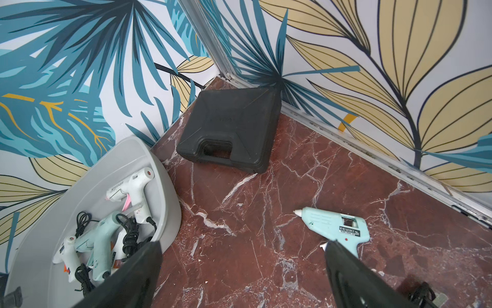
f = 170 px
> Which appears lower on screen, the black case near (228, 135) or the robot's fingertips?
The robot's fingertips are lower in the 2D image.
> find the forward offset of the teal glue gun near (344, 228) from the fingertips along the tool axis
136 mm ahead.
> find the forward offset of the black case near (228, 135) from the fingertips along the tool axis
300 mm ahead.
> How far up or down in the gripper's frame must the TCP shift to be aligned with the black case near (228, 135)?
The gripper's vertical error to the black case near (228, 135), expressed in its own frame, is 55 mm down.
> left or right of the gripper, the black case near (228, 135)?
I'm going with left.
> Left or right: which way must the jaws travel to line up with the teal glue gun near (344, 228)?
My answer: right.
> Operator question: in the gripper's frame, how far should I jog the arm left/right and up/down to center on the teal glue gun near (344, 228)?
The gripper should go 163 mm to the right and 138 mm down.
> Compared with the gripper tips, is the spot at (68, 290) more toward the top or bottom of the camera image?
The spot at (68, 290) is closer to the bottom edge than the gripper tips.
